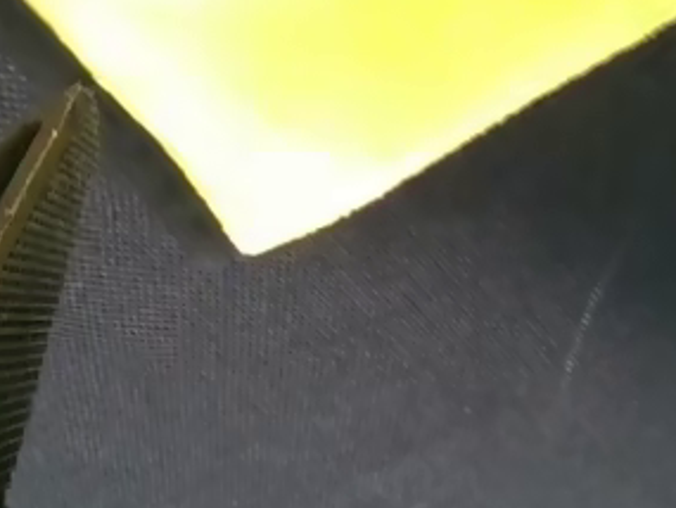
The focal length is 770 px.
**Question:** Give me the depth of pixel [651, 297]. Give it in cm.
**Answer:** 16.5 centimeters.

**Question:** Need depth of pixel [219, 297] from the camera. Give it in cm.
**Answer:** 16.4 centimeters.

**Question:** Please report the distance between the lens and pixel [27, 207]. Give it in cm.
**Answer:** 9.5 centimeters.

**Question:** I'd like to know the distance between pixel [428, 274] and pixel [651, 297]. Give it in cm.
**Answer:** 4.8 centimeters.

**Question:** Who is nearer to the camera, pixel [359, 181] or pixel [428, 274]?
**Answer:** Pixel [359, 181].

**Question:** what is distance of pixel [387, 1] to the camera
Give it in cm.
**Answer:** 12.3 centimeters.

